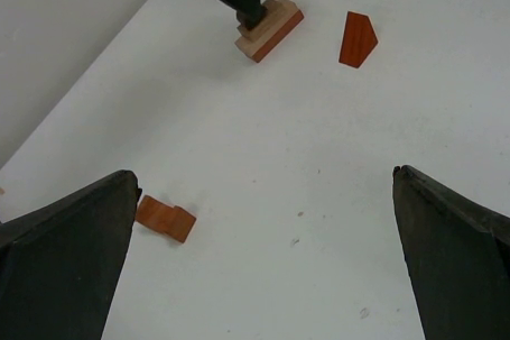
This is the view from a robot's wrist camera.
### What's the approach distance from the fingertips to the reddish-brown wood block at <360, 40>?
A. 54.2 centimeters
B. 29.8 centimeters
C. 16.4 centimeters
B

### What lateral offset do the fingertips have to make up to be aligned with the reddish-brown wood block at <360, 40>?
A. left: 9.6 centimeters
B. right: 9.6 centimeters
B

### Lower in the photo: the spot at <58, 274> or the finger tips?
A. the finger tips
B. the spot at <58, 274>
B

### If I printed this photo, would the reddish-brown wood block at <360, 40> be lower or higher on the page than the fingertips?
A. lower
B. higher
B

